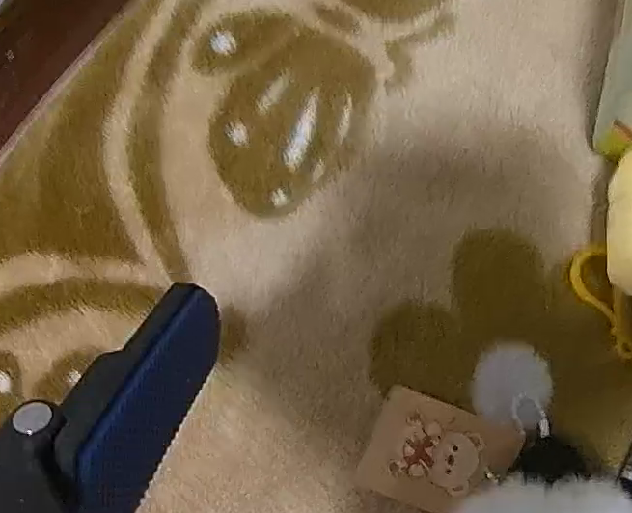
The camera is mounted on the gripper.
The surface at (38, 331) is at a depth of 0.281 m.
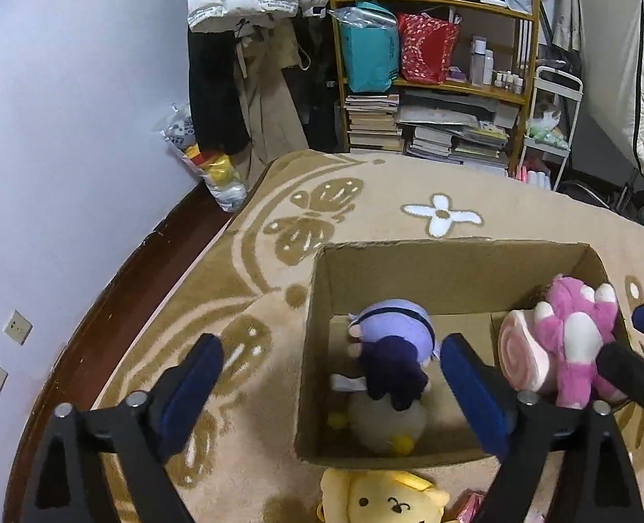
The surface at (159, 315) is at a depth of 0.345 m.
